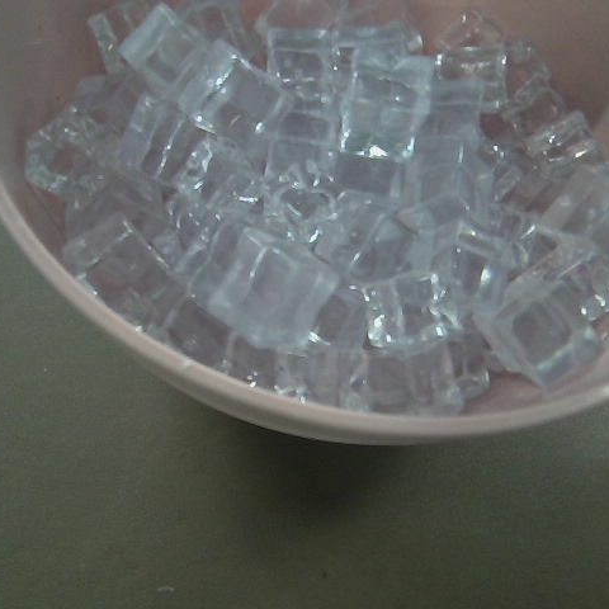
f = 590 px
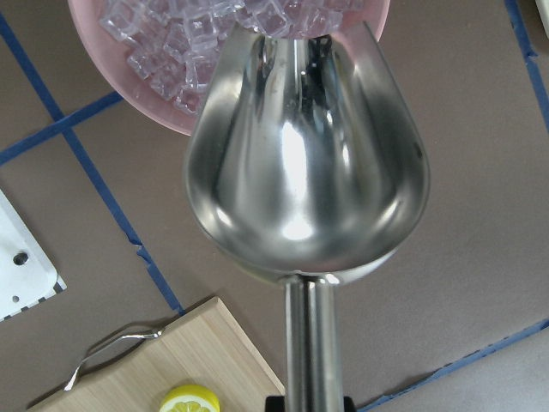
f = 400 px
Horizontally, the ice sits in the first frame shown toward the left.
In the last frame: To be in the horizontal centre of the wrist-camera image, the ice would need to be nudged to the right.
